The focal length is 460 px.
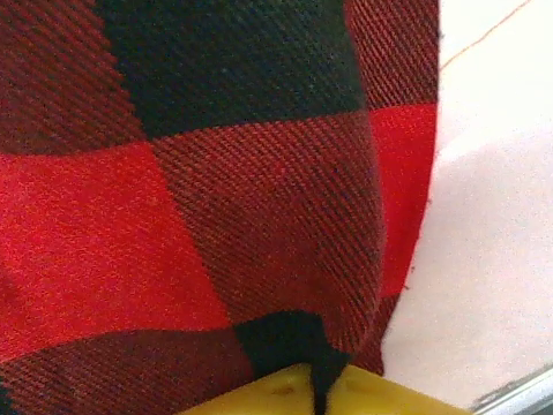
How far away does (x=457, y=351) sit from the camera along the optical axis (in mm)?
100

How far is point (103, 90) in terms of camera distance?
0.07 meters

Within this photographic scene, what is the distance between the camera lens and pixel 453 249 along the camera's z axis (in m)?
0.09

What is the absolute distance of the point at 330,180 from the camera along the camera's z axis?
3.02 inches

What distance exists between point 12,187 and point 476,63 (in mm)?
82

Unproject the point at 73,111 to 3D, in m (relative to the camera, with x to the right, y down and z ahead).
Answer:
(-0.032, -0.015, 0.075)

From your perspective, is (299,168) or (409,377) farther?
(409,377)

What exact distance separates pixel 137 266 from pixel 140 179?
1.7cm

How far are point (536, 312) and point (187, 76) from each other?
0.09 m

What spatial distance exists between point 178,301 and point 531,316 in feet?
0.25

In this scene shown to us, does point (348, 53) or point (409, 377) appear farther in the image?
point (409, 377)

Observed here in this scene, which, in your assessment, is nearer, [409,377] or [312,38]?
[312,38]

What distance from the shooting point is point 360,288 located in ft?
0.27

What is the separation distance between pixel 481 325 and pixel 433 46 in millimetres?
61

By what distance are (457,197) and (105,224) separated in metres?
0.07

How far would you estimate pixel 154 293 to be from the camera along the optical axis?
86 millimetres

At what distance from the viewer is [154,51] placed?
0.235 feet

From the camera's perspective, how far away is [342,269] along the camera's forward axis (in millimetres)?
81

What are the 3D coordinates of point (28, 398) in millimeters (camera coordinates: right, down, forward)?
(-48, 37, 90)

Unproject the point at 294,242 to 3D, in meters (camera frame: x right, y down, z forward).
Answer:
(0.003, 0.006, 0.082)

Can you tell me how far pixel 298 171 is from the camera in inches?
3.02
